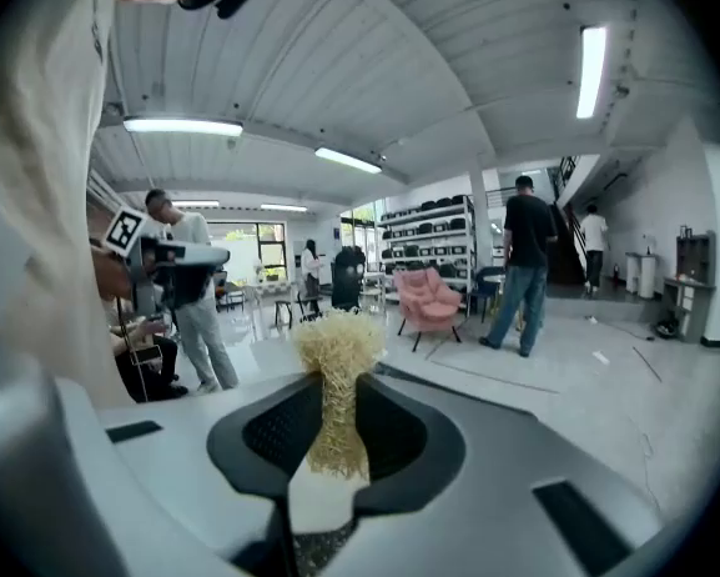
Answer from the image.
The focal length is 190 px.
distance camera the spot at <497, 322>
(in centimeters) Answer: 177.6 centimeters
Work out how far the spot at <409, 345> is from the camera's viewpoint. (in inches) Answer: 86.0 inches
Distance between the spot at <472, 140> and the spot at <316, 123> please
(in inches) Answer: 94.7 inches
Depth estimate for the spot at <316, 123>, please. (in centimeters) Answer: 191.1 centimeters
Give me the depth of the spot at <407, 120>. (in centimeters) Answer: 197.7 centimeters
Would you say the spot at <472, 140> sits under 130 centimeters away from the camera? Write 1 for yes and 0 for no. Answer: 0
